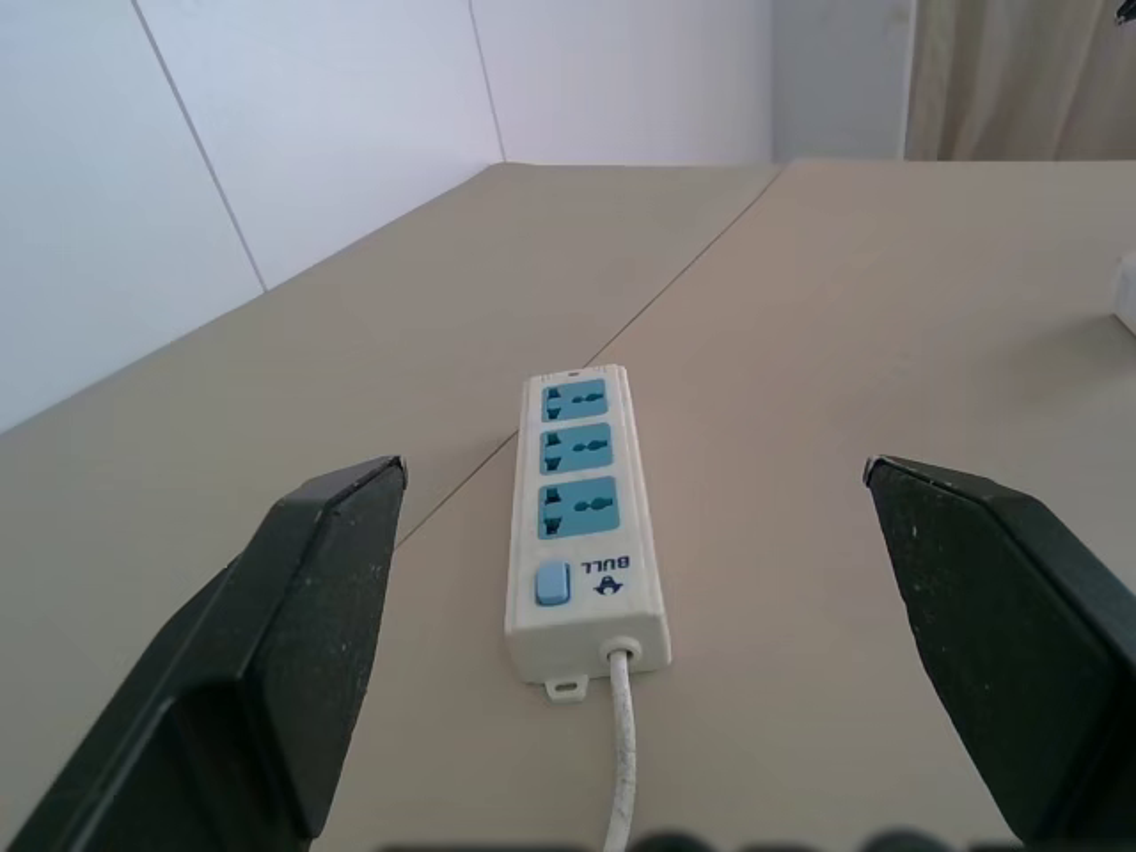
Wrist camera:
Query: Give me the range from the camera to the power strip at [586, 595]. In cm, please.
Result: It's 24.2 centimetres away.
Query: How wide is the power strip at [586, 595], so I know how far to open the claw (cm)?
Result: I'd say 5.3 centimetres.
